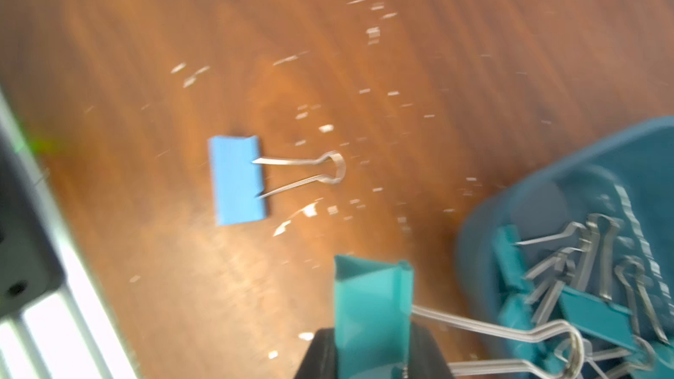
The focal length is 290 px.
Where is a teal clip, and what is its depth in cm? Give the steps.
Location: (373, 286)
Opposite edges: (336, 345), (408, 346)
Size in pixels = sqrt((408 - 336)^2 + (346 - 345)^2) = 72 px
Real size ≈ 2.2 cm
Distance = focal length * real size / size in pixels = 290 * 2.2 / 72 = 8.9 cm
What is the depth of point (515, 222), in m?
0.211
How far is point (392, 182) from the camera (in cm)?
20.9
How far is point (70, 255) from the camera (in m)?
0.182
